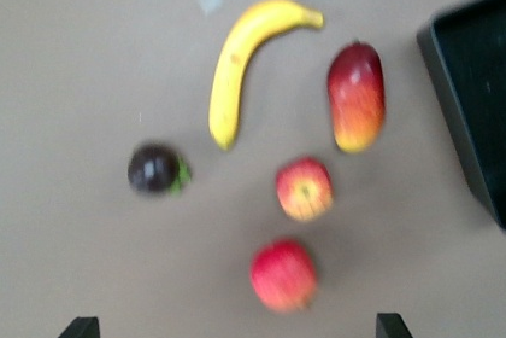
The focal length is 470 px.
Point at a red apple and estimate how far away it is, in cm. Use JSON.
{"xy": [284, 283], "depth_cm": 53.6}
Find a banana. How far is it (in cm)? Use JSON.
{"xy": [269, 17], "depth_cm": 50.9}
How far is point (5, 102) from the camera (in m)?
0.57
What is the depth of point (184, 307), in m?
0.61
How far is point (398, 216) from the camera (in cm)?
58.4
